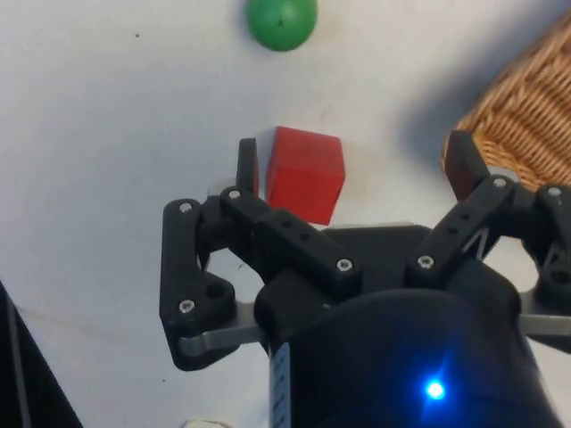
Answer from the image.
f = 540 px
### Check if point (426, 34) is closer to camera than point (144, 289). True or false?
True

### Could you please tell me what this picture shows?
A black robotic gripper is positioned over a white surface with a red cube, a round green object and part of a woven basket in view.

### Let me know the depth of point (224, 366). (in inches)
24.0 inches, roughly.

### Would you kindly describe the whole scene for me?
A black gripper with a glowing blue light fills the lower part of the view, with a red cube near one of its fingers. A round green object is at the top edge and part of a brown woven basket is at the right. Everything is seen against a white surface.

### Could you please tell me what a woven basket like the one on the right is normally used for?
Holding or carrying things

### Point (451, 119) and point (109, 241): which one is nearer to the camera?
Point (451, 119), by the look of it.

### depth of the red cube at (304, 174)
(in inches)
Estimated at 14.7 inches.

